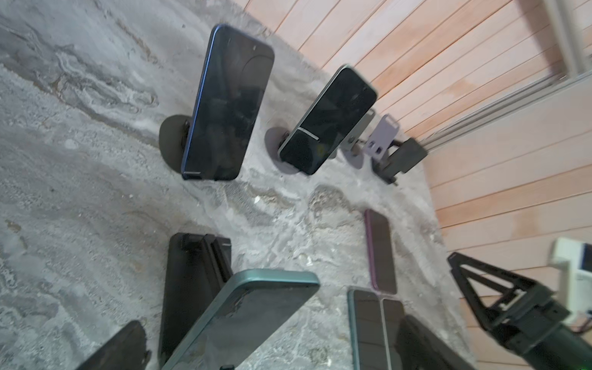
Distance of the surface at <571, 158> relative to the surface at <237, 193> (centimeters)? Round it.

Looks like 77 cm.

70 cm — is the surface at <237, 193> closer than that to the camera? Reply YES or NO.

YES.

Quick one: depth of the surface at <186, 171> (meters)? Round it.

Estimated at 0.26 m.

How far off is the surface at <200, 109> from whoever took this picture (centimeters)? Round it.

Depth: 24 cm.

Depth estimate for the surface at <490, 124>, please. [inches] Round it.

The depth is 30 in.

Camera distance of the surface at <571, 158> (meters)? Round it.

Looks like 0.64 m.

